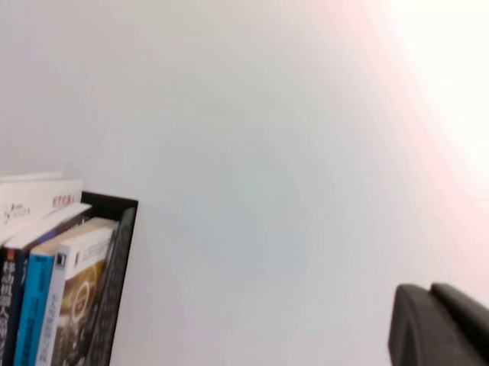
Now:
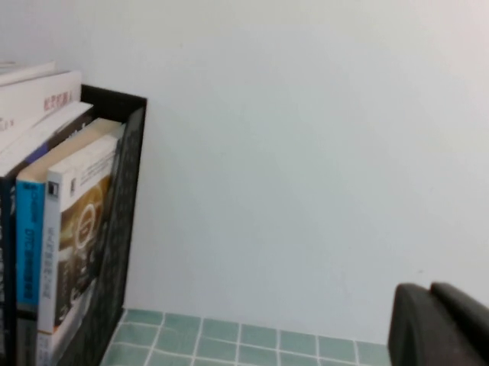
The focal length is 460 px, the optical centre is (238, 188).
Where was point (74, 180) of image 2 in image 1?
[78, 254]
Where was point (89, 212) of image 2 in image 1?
[85, 289]
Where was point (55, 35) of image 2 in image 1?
[64, 151]
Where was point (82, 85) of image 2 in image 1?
[83, 192]
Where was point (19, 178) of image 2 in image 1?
[32, 252]
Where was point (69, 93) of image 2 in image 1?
[72, 196]
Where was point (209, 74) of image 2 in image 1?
[190, 180]
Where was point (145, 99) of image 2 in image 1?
[136, 201]
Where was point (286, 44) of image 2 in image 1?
[252, 156]
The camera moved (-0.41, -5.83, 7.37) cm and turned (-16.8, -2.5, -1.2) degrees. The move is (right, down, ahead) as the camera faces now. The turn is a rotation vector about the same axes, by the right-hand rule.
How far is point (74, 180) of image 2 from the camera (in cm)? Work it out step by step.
Match in image 1: (78, 254)
Lens distortion: small
Without the rotation = (78, 254) rotated by (16.8, 2.5, 1.2) degrees = (100, 115)
Shift in y = 115 - 180 = -65 px
Pixels from centre = 115 - 188 = -73 px
Depth = (focal length * move down - pixels from centre * move ahead) / shift = (460 * (-5.83) - (-73) * 7.37) / (-65) = (-2681.8 - (-538.01)) / (-65) = -2143.79 / (-65) = 33.0 cm
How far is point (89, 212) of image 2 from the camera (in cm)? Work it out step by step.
Match in image 1: (85, 289)
Lens distortion: small
Without the rotation = (85, 289) rotated by (16.8, 2.5, 1.2) degrees = (109, 149)
Shift in y = 149 - 212 = -63 px
Pixels from centre = 149 - 188 = -39 px
Depth = (focal length * move down - pixels from centre * move ahead) / shift = (460 * (-5.83) - (-39) * 7.37) / (-63) = (-2681.8 - (-287.43)) / (-63) = -2394.37 / (-63) = 38.0 cm
